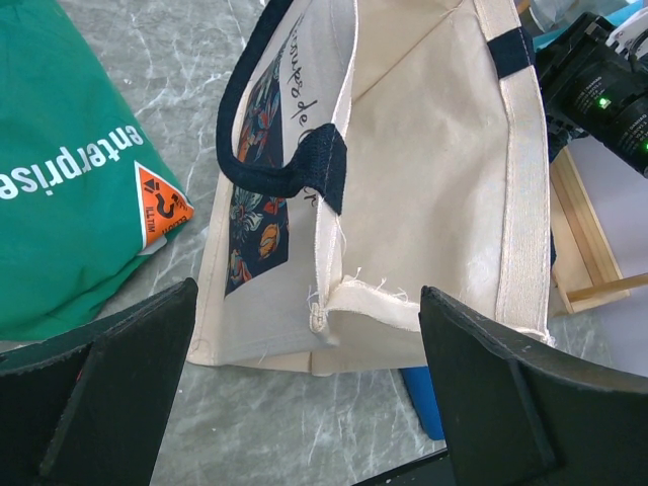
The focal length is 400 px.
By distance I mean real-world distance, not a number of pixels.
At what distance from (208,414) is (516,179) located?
0.314 meters

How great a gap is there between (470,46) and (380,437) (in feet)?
1.292

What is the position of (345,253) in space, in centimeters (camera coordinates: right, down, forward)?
(2.4, 0.8, 42.0)

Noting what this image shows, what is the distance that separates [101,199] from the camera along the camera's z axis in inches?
12.41

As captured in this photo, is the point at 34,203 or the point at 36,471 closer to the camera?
the point at 36,471

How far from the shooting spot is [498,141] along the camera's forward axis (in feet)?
1.033

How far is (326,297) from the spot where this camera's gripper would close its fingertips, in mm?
30

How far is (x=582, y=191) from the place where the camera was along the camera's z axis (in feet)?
2.513

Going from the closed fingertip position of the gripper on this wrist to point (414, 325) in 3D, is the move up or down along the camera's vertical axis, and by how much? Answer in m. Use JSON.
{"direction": "down", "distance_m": 0.021}

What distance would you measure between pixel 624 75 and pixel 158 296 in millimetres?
418

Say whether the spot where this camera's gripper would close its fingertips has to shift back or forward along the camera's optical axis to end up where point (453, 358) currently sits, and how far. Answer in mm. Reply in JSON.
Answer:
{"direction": "back", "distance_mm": 37}

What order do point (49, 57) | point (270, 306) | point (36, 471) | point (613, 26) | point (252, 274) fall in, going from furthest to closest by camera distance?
point (613, 26) > point (49, 57) > point (252, 274) > point (270, 306) > point (36, 471)

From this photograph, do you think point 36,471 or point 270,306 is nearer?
point 36,471

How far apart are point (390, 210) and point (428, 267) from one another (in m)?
0.096

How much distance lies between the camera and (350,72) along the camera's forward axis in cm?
19.7

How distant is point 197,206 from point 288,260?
0.183m

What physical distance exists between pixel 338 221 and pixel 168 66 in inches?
14.19

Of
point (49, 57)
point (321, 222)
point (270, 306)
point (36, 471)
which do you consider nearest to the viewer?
point (36, 471)

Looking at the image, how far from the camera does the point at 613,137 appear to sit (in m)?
0.343

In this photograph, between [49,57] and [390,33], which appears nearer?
[49,57]

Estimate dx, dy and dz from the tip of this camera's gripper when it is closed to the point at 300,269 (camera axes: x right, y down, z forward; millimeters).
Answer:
(-8, -3, 96)

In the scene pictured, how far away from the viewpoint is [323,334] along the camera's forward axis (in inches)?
6.99

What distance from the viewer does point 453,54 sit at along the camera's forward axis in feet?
1.185

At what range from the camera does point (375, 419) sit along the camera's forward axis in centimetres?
42.3

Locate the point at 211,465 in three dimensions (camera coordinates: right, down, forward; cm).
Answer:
(-9.4, 18.5, 33.1)

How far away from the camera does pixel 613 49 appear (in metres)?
0.358

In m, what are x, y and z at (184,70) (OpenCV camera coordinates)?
(-0.157, -0.200, 0.449)
